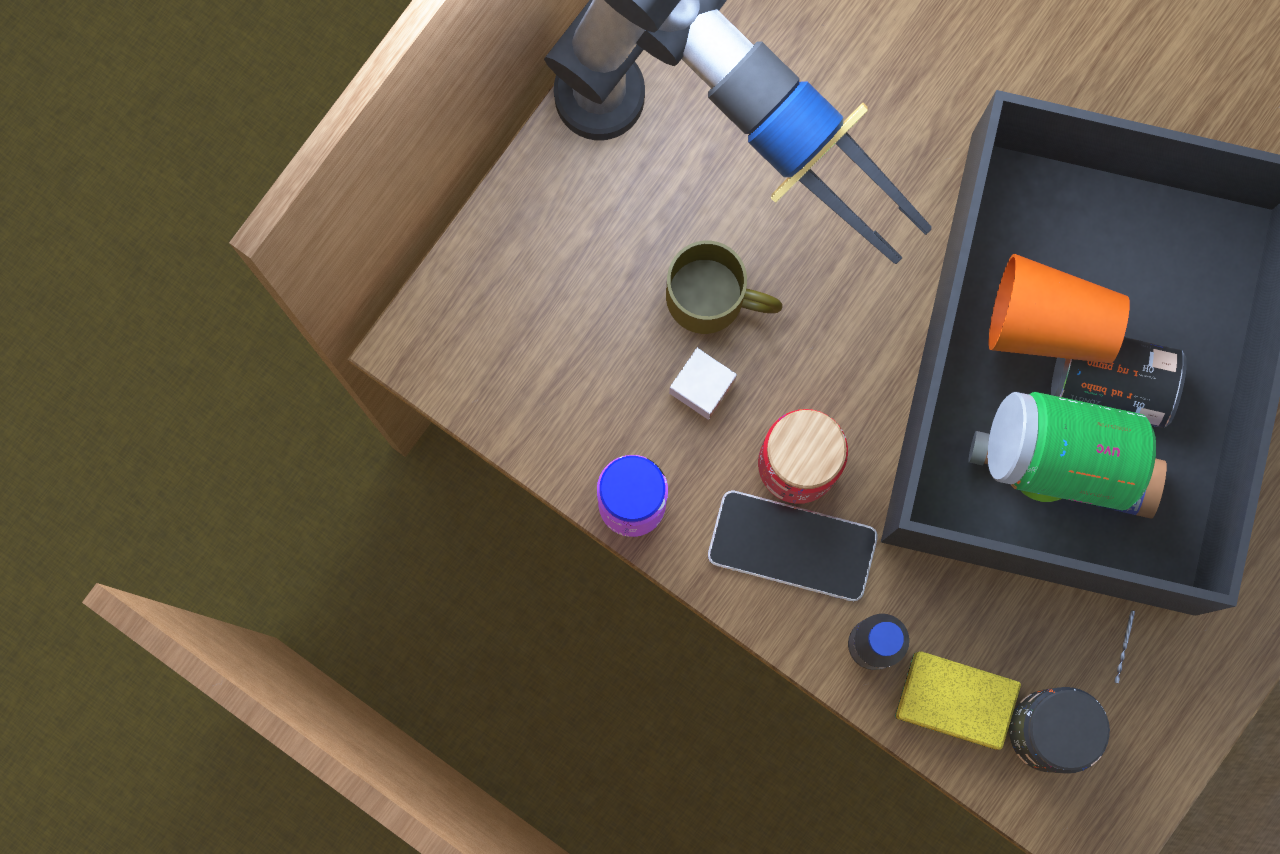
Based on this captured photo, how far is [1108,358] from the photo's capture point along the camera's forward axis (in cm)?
240.2

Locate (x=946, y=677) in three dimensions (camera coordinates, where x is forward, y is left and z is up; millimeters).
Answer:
(2444, -280, -229)

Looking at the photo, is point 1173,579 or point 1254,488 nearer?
point 1254,488

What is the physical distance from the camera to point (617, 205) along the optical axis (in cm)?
253.4

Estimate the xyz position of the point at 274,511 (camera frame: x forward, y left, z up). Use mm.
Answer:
(3370, 460, -106)

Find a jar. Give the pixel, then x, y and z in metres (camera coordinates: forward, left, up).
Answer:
(802, 456), at (2.378, -0.144, -0.026)

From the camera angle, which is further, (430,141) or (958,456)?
(958,456)

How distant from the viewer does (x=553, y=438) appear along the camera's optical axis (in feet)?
8.227

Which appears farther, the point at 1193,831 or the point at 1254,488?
the point at 1193,831

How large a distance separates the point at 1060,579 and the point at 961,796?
0.725 ft

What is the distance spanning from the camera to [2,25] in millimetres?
3443

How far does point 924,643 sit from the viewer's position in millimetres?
2486

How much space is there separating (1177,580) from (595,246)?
62.7 centimetres

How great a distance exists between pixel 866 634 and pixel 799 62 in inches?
22.05

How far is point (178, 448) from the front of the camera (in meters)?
3.379

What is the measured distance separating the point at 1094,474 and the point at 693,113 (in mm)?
537

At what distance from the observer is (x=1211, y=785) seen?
3134 mm

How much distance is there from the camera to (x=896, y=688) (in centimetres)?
248.1

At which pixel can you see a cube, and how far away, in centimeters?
(702, 383), 246.9 centimeters
